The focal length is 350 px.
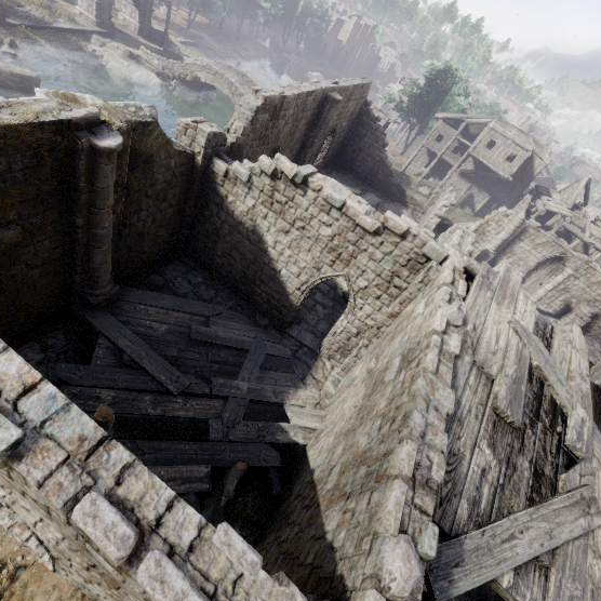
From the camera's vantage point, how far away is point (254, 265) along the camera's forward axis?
45.6 ft

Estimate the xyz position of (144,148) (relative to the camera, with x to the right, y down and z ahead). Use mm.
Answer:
(-4443, -4344, 9682)

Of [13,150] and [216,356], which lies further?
[216,356]

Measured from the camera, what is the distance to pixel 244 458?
10.4 metres

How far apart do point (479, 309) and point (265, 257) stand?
25.5ft

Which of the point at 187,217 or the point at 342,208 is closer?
the point at 342,208

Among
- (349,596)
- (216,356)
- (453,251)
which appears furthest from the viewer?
(216,356)

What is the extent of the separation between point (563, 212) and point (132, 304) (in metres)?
39.2

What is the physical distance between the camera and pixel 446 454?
257 inches

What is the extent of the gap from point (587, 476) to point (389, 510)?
5790mm

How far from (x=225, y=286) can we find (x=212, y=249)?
1770 millimetres

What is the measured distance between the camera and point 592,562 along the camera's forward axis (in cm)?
684

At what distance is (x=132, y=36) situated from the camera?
128 feet

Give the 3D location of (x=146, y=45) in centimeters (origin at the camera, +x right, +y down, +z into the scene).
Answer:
(-1801, -2986, 3925)

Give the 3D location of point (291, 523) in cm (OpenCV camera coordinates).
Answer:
(-21, 507, 814)

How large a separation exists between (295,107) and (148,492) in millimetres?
16762

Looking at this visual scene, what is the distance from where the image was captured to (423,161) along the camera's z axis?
144 ft

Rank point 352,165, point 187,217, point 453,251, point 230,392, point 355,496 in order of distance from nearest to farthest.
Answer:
1. point 355,496
2. point 453,251
3. point 230,392
4. point 187,217
5. point 352,165

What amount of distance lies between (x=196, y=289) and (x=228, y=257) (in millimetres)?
1890

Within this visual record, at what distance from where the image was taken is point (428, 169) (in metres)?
39.6

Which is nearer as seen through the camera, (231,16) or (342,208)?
(342,208)

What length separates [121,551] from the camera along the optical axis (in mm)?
3337

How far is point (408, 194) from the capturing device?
28694 millimetres
